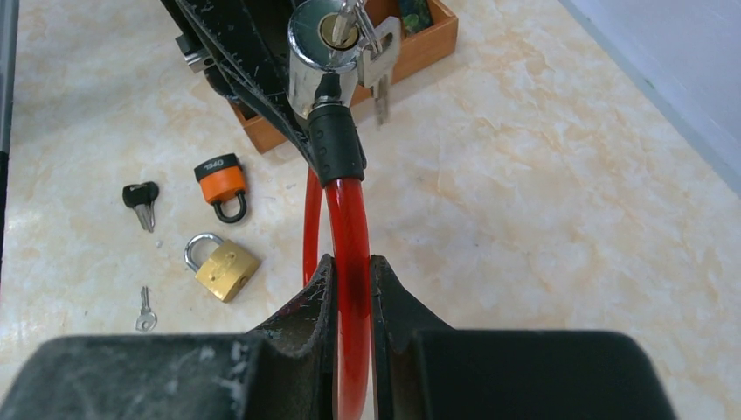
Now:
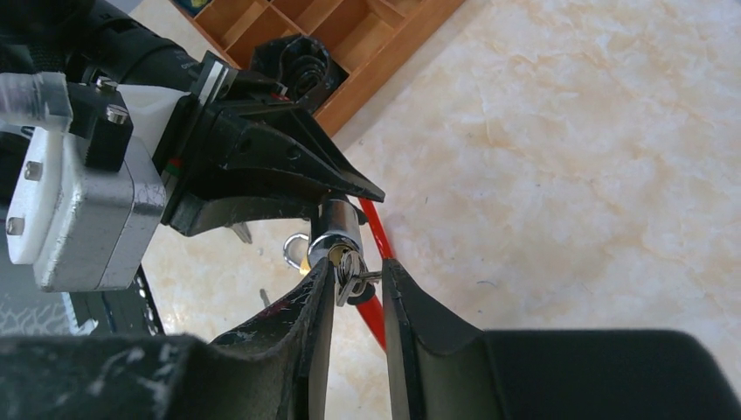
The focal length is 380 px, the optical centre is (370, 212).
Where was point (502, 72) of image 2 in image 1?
[464, 128]
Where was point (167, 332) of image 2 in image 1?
[1, 314]
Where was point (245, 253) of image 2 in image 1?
[141, 241]
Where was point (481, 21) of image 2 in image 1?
[455, 78]
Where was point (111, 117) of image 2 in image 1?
moved
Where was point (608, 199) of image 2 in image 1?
[541, 276]
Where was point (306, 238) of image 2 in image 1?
[217, 241]
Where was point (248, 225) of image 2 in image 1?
[156, 210]
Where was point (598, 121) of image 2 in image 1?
[544, 197]
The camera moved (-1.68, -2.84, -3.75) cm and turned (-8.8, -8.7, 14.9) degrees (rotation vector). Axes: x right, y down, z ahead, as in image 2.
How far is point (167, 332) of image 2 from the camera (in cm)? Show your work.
In image 1: (1, 314)
Lens distortion: small
Without the rotation = (1, 314) rotated by (8.8, 8.7, -14.9) degrees = (135, 316)
Parallax in x = 135 − 167 = -32 px
Pixels from centre = 135 − 370 = -235 px
Depth = (focal length × move right − pixels from centre × move ahead) ÷ parallax = (380 × (-1.68) − (-235) × (-3.75)) ÷ (-32) = (-638.4 − 881.25) ÷ (-32) = -1519.65 ÷ (-32) = 47.5 cm
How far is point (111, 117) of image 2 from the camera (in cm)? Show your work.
In image 1: it moved, so can't triangulate
Depth ≈ 10.2 cm
